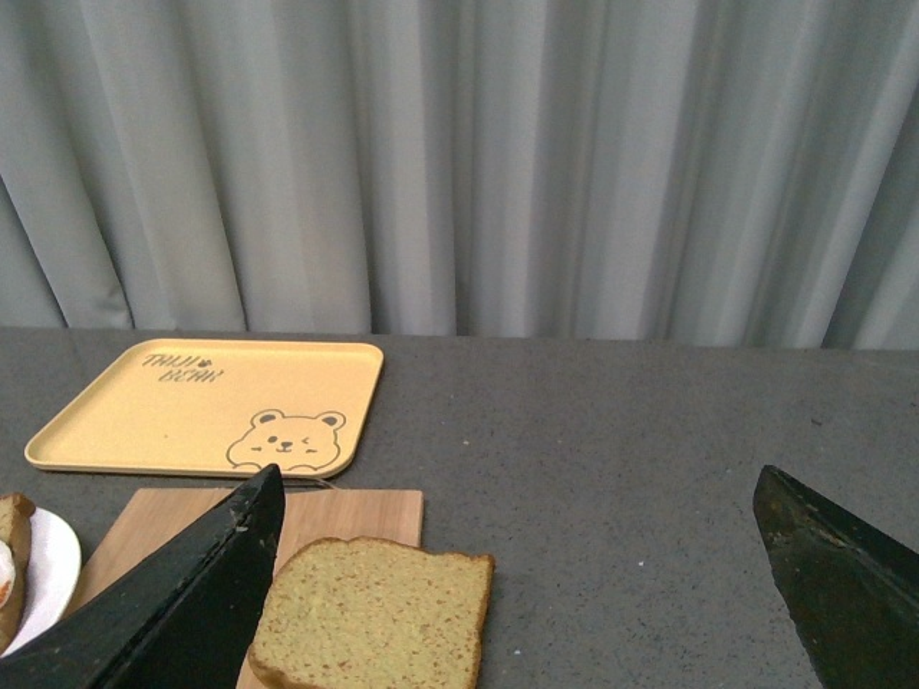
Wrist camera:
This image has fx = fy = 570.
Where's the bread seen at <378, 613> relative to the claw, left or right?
Left
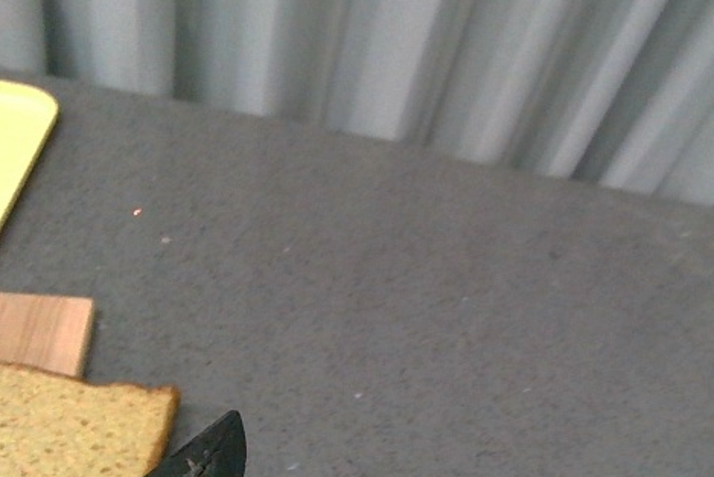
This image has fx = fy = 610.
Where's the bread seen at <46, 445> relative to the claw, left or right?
Left
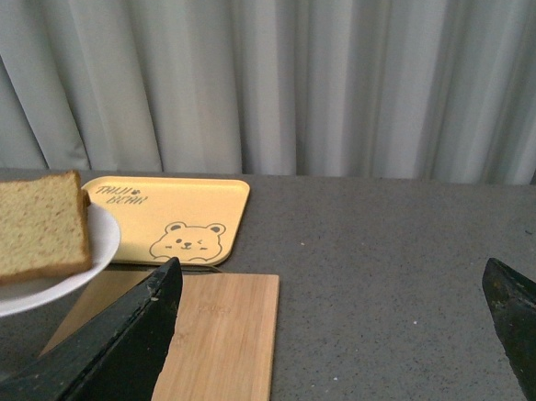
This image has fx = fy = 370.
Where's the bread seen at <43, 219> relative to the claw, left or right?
Left
